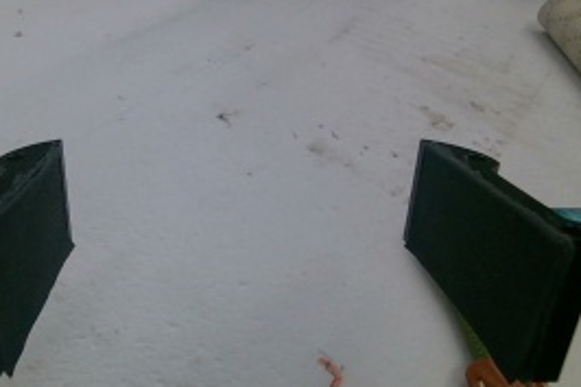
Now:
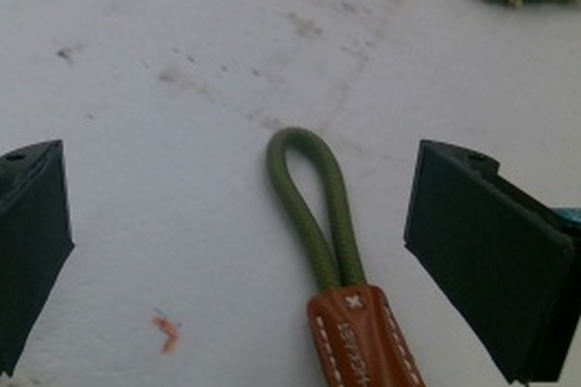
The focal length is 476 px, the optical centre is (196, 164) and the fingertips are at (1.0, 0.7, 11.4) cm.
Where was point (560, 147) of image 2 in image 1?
out of view
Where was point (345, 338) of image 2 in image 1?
out of view
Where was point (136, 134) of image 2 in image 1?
[291, 194]
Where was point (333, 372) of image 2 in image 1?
out of view
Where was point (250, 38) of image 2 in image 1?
[387, 123]
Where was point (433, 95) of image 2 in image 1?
[567, 196]
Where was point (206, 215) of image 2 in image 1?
[359, 274]
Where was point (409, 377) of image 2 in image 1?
out of view
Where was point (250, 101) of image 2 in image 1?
[391, 179]
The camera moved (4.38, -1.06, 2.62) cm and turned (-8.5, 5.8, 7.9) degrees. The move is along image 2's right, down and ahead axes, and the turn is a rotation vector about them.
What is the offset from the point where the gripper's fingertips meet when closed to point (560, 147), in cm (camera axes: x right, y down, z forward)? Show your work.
Same point in image 1: out of view, so can't triangulate
Depth by eye ≈ 18.6 cm
Right of the camera ≈ 14.4 cm
Down from the camera ≈ -0.7 cm
Offset = (right, down, depth) - fingertips = (14.4, -0.7, 18.6) - (1.0, 0.7, 11.4) = (13.4, -1.4, 7.2) cm
Between the fingers? no
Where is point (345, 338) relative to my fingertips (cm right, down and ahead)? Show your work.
Same point in image 1: out of view, so can't triangulate
Depth by eye ≈ 12.7 cm
Right of the camera = (x - centre x) * depth / focal length = (345 - 196) * 12.7 / 476 = 4.0 cm
Down from the camera = (y - centre y) * depth / focal length = (338 - 164) * 12.7 / 476 = 4.6 cm
Offset = (right, down, depth) - fingertips = (4.0, 4.6, 12.7) - (1.0, 0.7, 11.4) = (3.0, 3.9, 1.3) cm
Between the fingers? no
